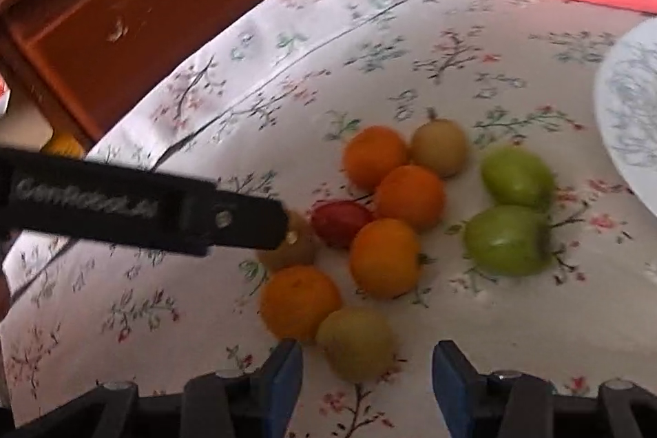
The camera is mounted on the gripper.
Input: The arm sets a ruler down so it separates the red tomato at pixel (337, 220) from the green fruit at pixel (505, 238). Which side of the ruler is the green fruit at pixel (505, 238) on in the image, right or left?
Output: right
Input: A speaker who always confuses left and right asks for 'the right one' of the green fruit at pixel (505, 238) and the red tomato at pixel (337, 220) in this picture. Which do they actually want, the red tomato at pixel (337, 220) or the green fruit at pixel (505, 238)?
Output: the red tomato
